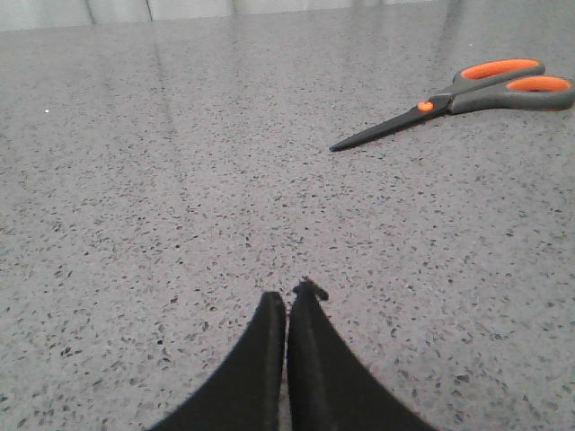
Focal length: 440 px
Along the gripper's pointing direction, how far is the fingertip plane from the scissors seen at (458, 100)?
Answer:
21.1 centimetres
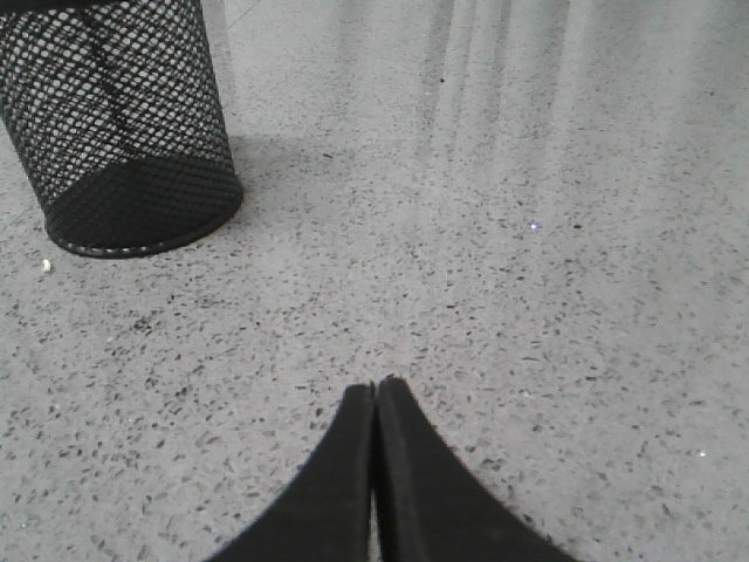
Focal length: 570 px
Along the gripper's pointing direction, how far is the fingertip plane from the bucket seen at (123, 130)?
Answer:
11.5 centimetres
